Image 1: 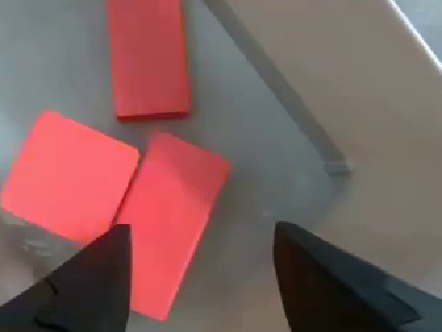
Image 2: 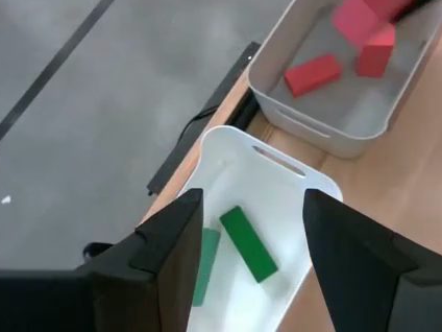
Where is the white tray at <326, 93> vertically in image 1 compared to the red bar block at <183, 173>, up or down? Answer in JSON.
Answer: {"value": "up"}
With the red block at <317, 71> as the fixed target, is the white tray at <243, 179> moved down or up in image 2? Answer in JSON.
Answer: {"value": "up"}
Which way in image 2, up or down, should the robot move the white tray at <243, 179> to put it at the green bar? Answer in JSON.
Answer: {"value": "down"}
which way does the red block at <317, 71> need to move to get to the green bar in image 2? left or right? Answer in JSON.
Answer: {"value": "left"}
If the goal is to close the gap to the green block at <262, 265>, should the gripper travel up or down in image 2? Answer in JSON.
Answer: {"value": "down"}
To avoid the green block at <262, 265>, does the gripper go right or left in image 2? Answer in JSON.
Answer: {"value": "left"}
